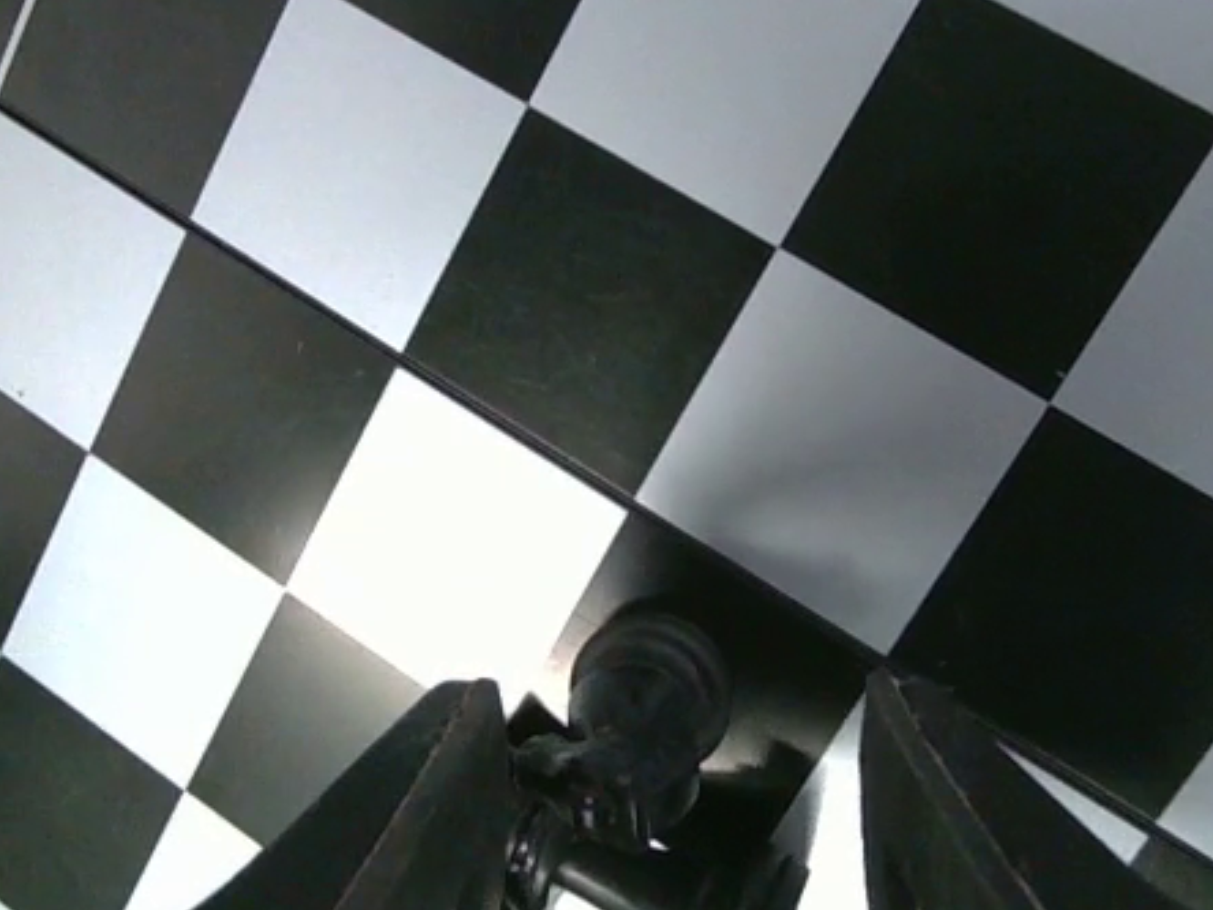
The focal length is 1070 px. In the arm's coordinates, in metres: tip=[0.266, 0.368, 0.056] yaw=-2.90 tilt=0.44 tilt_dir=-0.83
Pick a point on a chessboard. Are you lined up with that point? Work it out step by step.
Chessboard: at (883, 181)
Spot straight below the gripper: (707, 695)
Error right in the image ≈ 0.017 m
Error up in the image ≈ 0.051 m
Image right, in the arm's axes = (cos(yaw), sin(yaw)) = (cos(-2.90), sin(-2.90)) = (-0.971, -0.239)
Image up, in the arm's axes = (-sin(yaw), cos(yaw)) = (0.239, -0.971)
Move = error right * image right + error up * image up = 0.017 * (-0.971, -0.239) + 0.051 * (0.239, -0.971) = (-0.004, -0.054) m
New position = tip + move = (0.266, 0.368) + (-0.004, -0.054) = (0.262, 0.314) m
Distance to move = sqrt((-0.004)^2 + (-0.054)^2) = 0.054 m
Lined up (within 0.02 m)? 0.054 >= 0.02, so no
